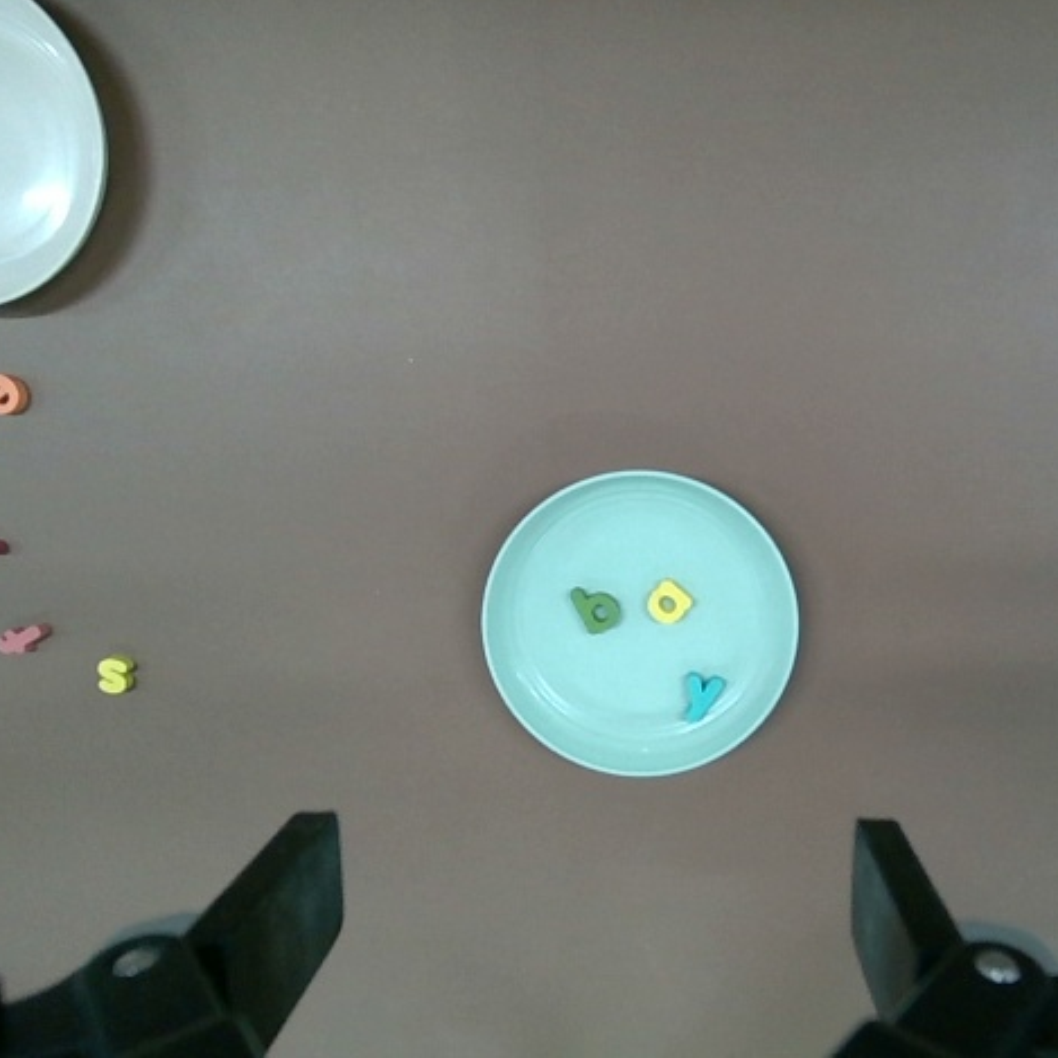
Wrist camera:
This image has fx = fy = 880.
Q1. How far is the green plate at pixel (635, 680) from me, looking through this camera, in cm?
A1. Around 57.3 cm.

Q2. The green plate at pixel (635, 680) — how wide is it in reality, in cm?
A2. Around 19.8 cm.

